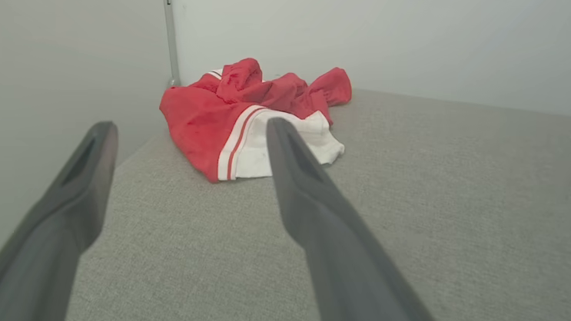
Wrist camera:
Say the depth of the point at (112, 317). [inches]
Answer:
10.6
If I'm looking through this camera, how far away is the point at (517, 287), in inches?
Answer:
11.6
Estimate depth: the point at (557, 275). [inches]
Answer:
11.9
